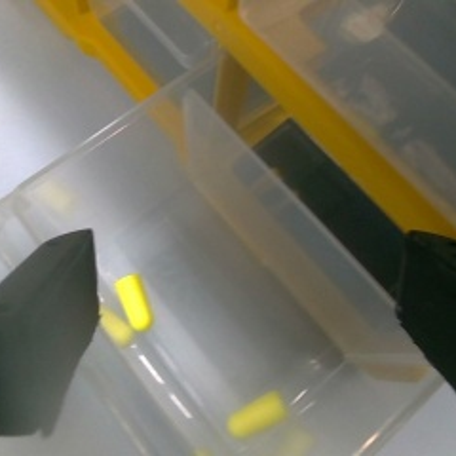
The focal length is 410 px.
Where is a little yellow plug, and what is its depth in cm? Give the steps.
Position in the image: (132, 289)
Endpoints: (125, 276), (146, 329)
Size in pixels = √((146 - 125)² + (329 - 276)²) = 57 px
Physical size ≈ 2.5 cm
Depth = focal length · physical size / size in pixels = 410 · 2.5 / 57 = 18.0 cm
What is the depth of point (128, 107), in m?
0.251
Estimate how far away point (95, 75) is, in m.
0.257
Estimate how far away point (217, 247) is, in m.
0.225
